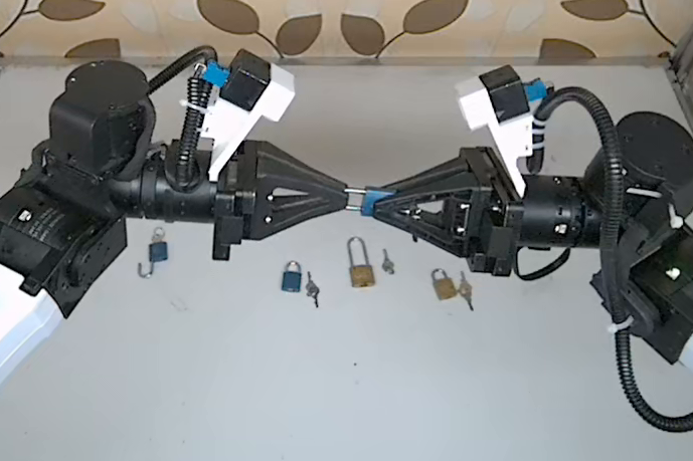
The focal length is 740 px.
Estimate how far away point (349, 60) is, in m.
1.266
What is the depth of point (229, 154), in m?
0.531
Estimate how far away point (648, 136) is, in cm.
51.3
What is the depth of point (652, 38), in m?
1.229
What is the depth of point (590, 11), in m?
1.186
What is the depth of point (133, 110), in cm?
50.2
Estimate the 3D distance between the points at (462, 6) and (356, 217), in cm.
70.0
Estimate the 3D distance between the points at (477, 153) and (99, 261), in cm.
30.7
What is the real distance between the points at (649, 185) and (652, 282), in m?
0.080
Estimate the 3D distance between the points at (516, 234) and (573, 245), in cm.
6.7
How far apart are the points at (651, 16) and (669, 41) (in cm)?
7.3
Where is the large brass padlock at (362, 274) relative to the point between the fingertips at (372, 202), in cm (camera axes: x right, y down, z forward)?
3.3, 13.0, 39.4
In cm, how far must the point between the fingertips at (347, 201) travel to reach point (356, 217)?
1.6
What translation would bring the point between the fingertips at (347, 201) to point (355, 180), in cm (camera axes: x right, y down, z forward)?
0.7, -1.6, 0.4
